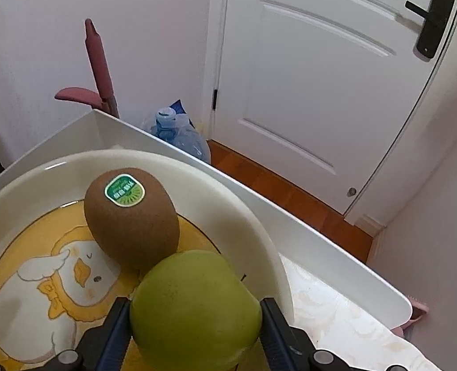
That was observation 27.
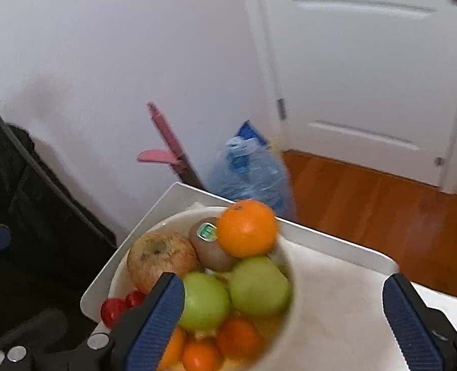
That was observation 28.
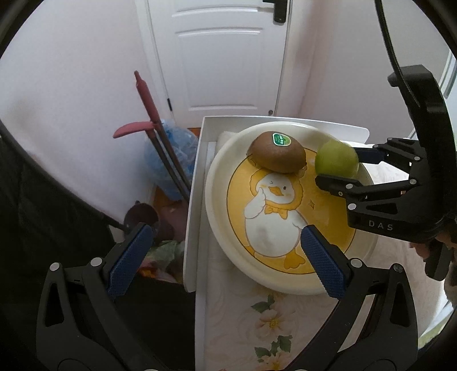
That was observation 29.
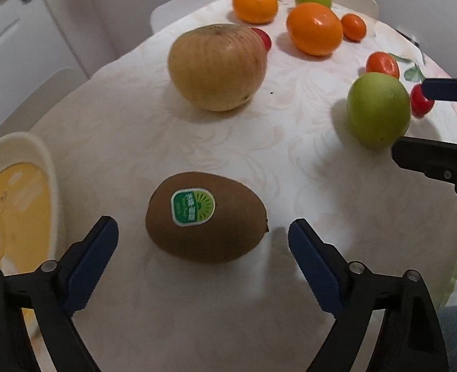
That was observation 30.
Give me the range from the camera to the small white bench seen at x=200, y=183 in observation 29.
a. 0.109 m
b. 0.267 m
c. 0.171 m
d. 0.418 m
c
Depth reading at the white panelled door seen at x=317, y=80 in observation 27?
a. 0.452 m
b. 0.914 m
b
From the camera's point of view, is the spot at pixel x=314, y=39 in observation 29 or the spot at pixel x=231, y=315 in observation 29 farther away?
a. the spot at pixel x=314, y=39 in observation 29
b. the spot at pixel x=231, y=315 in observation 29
a
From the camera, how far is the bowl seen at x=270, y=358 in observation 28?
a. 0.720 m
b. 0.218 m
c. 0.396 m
b
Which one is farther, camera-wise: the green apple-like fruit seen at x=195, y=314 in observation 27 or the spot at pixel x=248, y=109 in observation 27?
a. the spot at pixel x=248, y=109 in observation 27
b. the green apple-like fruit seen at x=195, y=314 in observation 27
a
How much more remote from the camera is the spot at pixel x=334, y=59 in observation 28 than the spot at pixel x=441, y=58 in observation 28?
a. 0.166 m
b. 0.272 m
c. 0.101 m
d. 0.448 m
b
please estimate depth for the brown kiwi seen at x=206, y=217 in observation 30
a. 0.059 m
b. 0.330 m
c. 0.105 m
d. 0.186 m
c
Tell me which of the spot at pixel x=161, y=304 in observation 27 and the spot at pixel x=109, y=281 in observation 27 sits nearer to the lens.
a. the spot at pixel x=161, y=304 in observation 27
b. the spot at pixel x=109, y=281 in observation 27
a
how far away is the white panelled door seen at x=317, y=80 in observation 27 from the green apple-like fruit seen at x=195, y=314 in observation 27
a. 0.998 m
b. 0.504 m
a
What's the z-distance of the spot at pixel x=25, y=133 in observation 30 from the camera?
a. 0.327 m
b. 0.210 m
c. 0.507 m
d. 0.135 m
d
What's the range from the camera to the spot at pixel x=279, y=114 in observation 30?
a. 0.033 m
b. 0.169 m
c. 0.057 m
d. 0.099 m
b
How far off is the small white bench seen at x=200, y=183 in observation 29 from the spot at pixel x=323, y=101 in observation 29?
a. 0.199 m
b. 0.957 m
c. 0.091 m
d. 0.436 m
b
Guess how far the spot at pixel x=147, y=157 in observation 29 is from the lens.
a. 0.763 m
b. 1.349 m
a
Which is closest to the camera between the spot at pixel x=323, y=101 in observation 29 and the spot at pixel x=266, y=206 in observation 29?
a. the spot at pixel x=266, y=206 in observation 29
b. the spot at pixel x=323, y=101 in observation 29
a
